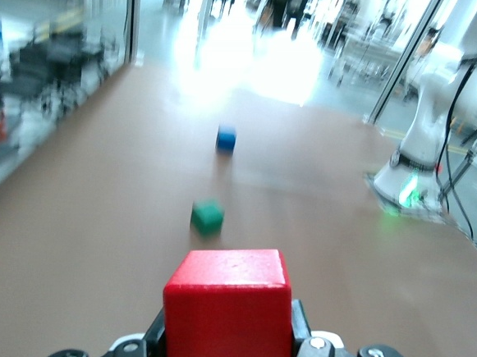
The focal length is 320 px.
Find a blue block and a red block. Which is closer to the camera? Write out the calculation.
Blue block: pixel (227, 137), depth ≈ 93.1 cm
Red block: pixel (228, 297), depth ≈ 12.6 cm
Depths: 12.6 < 93.1
Closer: red block
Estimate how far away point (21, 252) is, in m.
0.51
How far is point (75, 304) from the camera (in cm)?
46.9
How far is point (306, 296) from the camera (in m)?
0.61
